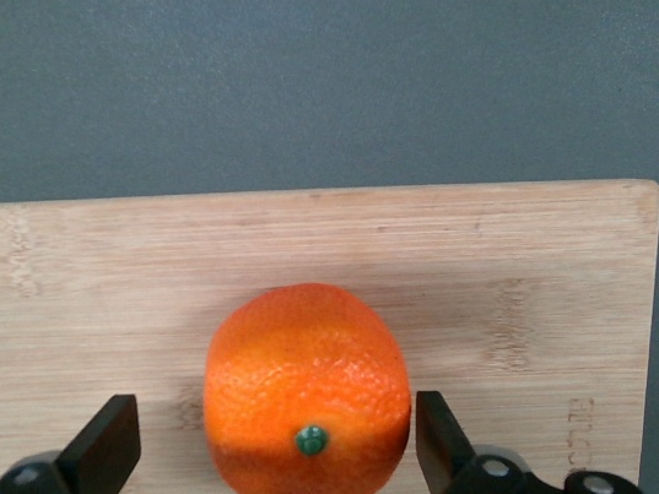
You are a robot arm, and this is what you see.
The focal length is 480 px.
Seen from the camera, the spot at column 425, row 189 lies at a depth of eighteen centimetres.
The distance separating the spot at column 220, row 135 and the spot at column 462, row 381 is roughly thirteen centimetres.
The Euclidean distance from the spot at column 181, row 405 to the spot at column 300, row 493 measures eight centimetres.
Comparing the spot at column 300, row 493 with the spot at column 181, row 405, the object at greater depth is the spot at column 181, row 405.
Between the spot at column 462, row 381 and the spot at column 98, row 418, the more distant from the lens is the spot at column 462, row 381.
From where the picture was taken, the spot at column 220, row 135 is about eighteen centimetres away.
